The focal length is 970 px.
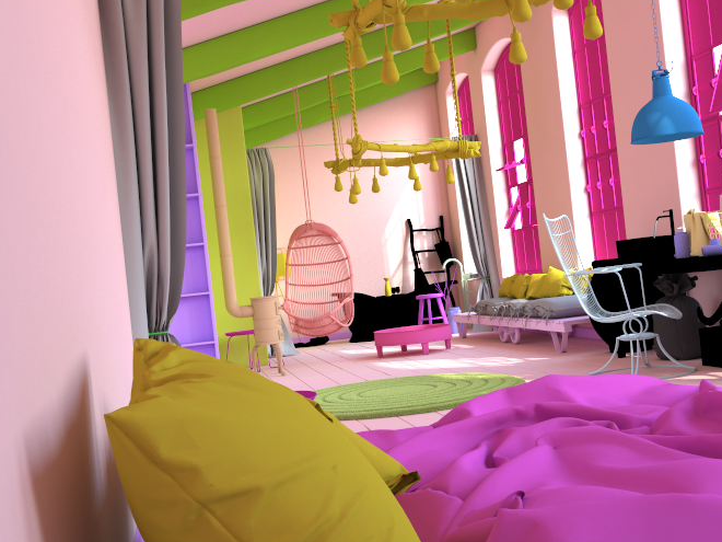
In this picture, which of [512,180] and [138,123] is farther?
[512,180]

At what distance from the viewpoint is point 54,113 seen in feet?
7.61

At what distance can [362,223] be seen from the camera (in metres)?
15.1

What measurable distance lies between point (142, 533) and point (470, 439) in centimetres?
147

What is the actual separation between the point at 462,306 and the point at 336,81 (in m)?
4.29

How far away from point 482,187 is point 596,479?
1130 cm

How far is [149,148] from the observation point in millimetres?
4675

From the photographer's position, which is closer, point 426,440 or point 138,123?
point 426,440

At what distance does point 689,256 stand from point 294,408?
20.0ft

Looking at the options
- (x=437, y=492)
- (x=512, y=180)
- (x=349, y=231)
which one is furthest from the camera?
(x=349, y=231)

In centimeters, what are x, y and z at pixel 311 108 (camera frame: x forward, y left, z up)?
(1480, 76, 246)

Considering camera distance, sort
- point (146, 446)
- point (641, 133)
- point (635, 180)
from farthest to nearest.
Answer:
point (635, 180)
point (641, 133)
point (146, 446)

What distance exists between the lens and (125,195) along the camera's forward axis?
4.62 m

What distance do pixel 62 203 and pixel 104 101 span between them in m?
2.20

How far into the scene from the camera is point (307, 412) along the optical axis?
6.14ft

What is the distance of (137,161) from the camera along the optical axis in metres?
4.71

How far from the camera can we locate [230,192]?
11.5 m

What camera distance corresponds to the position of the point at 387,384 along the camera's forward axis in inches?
301

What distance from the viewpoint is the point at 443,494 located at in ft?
7.52

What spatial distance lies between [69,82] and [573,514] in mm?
1845

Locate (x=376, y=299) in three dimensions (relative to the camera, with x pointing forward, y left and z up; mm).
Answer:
(13711, -226, -403)

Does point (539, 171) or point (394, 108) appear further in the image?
point (394, 108)

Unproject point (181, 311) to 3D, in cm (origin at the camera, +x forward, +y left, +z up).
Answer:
(942, 174, -39)
